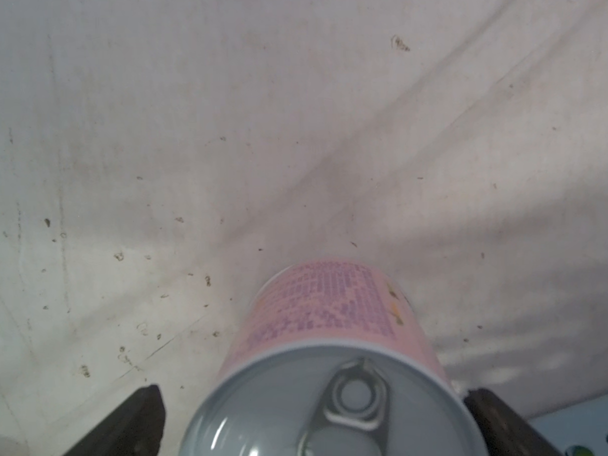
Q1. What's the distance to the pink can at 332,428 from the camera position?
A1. about 7.9 centimeters

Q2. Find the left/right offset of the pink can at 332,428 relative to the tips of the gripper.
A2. right 0.4 centimeters

